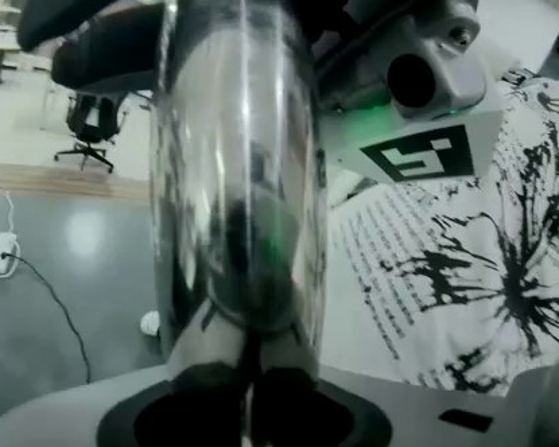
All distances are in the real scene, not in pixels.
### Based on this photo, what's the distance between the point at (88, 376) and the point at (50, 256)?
Around 64.6 cm.

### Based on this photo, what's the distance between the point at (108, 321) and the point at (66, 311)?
Around 20.0 cm.

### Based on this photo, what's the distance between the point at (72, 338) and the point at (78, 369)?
Around 13.7 cm.

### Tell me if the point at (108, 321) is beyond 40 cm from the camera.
yes

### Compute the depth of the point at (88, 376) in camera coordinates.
Roughly 41.7 cm.

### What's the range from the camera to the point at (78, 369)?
Estimated at 40.8 cm.

